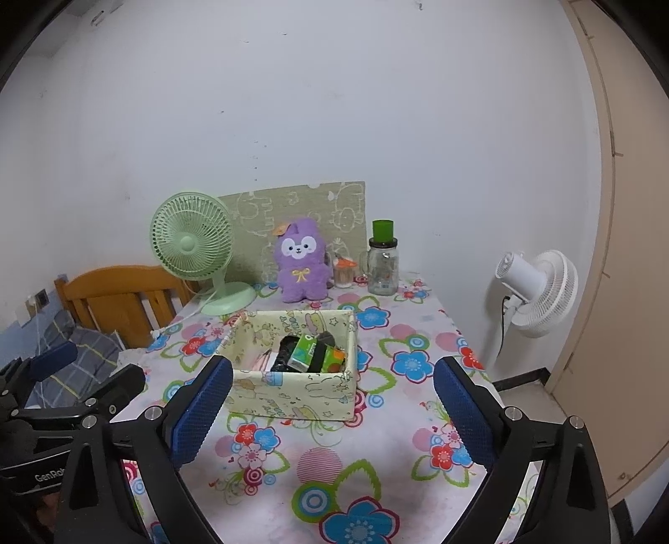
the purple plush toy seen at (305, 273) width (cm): 12.8
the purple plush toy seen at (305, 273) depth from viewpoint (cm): 64.7
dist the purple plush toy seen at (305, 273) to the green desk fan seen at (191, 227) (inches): 11.8
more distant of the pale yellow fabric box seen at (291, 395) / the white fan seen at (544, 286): white fan
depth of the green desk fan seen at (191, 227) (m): 0.496
